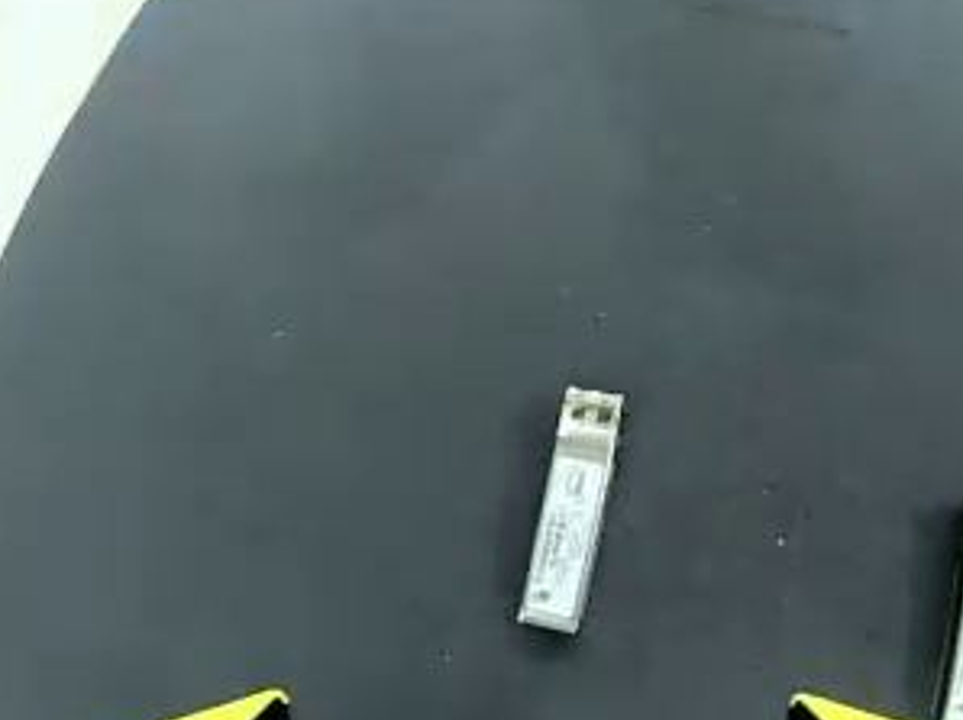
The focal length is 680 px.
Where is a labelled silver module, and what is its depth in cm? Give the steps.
Location: (586, 434)
Edge pixels: (547, 629), (597, 392)
Apparent span = sqrt((597 - 547)^2 + (629 - 392)^2) = 242 px
Physical span: about 5.7 cm
Distance = focal length * physical span / apparent span = 680 * 5.7 / 242 = 16.0 cm
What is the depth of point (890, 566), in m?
0.146
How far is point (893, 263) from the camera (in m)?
0.161
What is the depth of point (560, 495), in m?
0.159
